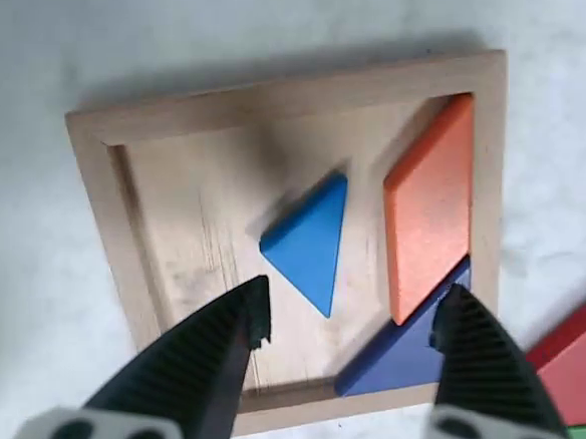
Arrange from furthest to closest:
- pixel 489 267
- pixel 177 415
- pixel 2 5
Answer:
pixel 489 267 > pixel 2 5 > pixel 177 415

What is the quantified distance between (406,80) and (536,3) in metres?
0.041

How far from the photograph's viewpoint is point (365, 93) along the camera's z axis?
0.129 metres

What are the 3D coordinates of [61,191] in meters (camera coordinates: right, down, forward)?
(-0.068, -0.008, 0.134)

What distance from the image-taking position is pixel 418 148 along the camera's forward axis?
0.136m

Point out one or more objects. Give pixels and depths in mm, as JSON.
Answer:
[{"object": "light blue triangle", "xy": [310, 244], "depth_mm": 145}, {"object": "wooden tray", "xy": [266, 97], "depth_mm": 127}, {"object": "orange parallelogram", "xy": [426, 207], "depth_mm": 142}]

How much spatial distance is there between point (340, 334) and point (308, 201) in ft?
0.178

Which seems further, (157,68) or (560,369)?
(560,369)

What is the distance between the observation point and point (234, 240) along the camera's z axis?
145mm

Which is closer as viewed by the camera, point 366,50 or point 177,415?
point 177,415

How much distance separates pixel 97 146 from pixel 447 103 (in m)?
0.101

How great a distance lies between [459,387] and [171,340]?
0.059 meters

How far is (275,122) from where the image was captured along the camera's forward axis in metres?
0.130

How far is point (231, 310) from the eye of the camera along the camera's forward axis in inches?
4.33

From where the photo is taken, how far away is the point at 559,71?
0.439 feet

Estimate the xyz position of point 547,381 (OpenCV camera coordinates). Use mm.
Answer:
(100, 64, 178)

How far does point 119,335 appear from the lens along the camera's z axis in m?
0.155

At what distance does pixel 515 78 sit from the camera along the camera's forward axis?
133 millimetres
